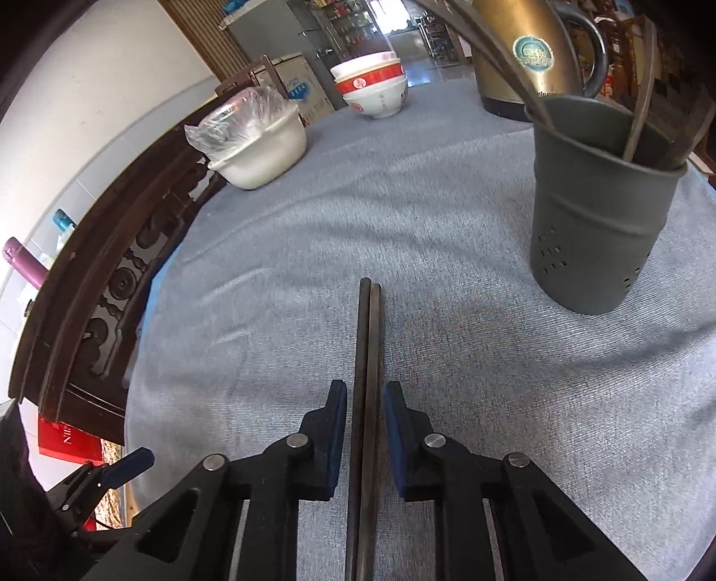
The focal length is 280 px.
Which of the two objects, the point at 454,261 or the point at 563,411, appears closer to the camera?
the point at 563,411

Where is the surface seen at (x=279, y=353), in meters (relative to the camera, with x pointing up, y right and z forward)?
(-0.028, -0.060, 0.194)

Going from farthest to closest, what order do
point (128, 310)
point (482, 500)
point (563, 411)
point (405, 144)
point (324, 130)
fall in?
point (324, 130) > point (128, 310) > point (405, 144) > point (563, 411) > point (482, 500)

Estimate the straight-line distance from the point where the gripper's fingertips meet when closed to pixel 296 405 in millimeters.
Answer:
60

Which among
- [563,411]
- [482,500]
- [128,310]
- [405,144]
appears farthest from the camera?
[128,310]

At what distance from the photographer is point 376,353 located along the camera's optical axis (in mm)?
160

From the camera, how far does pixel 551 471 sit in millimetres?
91

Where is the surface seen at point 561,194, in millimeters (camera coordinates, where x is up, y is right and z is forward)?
(49, 81, 82)

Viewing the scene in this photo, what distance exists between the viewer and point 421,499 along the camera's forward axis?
0.212 feet

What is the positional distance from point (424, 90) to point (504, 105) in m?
0.256

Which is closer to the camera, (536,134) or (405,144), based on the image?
(536,134)

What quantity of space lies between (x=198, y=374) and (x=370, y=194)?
0.240 metres

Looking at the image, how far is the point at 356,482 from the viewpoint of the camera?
0.404 feet

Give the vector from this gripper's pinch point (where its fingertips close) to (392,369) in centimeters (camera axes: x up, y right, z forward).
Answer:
(0.6, 1.6, 2.4)

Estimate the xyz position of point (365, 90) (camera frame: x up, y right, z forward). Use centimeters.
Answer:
(34.3, 0.4, 31.4)

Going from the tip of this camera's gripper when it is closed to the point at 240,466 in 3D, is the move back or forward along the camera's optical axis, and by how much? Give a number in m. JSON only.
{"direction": "back", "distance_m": 0.062}

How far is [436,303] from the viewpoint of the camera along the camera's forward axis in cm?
16.4

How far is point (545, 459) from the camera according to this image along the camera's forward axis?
9.6cm

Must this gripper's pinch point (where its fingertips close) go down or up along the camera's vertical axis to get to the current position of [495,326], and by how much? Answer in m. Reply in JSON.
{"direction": "up", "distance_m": 0.030}

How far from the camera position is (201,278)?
12.38 inches

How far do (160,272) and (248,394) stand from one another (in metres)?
0.380

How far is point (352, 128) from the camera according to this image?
0.389 metres

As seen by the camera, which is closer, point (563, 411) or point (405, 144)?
point (563, 411)

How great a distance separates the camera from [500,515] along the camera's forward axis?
2.01 inches

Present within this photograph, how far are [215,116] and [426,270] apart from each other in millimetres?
381

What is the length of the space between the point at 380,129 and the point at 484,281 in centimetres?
32.1

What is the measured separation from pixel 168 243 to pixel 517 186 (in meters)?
0.582
